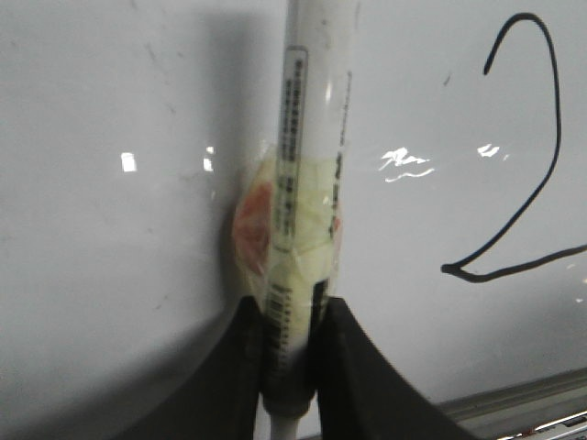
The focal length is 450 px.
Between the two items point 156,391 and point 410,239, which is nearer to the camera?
point 156,391

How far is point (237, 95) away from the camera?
0.114m

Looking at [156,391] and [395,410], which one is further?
[156,391]

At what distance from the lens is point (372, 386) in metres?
0.076

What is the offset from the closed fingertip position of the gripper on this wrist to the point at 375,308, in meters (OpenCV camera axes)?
(0.026, 0.001, 0.026)

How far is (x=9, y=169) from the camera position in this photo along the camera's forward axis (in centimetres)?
9.8

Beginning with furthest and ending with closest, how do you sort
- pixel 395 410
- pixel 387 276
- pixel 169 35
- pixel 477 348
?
pixel 477 348, pixel 387 276, pixel 169 35, pixel 395 410

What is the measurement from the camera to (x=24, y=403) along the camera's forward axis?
0.107m

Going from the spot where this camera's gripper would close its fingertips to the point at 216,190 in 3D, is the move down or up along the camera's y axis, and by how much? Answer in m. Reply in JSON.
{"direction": "up", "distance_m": 0.036}

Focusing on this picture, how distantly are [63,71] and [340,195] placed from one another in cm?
7.6

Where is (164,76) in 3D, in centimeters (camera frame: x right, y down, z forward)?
(-3.0, -2.9, 10.6)

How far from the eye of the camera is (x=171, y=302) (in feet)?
0.385

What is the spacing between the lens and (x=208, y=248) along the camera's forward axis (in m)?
0.118

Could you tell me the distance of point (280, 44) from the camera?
11.8 centimetres

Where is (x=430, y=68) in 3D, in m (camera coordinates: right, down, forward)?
(0.041, -0.040, 0.136)

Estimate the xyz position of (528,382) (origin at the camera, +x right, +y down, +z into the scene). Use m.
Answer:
(0.094, 0.072, 0.183)

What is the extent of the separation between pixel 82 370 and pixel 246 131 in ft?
0.233

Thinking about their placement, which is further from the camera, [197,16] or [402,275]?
[402,275]

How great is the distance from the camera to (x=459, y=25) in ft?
0.452

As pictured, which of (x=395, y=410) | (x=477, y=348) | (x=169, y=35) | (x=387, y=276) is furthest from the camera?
(x=477, y=348)

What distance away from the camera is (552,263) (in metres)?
0.175

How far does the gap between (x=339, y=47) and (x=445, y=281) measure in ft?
0.322

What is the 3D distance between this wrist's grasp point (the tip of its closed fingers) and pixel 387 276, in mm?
41

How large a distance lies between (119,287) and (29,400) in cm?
3.3

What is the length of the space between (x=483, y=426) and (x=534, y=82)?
125mm

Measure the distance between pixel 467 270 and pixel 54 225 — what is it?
12.6 cm

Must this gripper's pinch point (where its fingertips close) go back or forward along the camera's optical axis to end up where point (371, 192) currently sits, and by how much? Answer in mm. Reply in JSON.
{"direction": "forward", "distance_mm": 18}
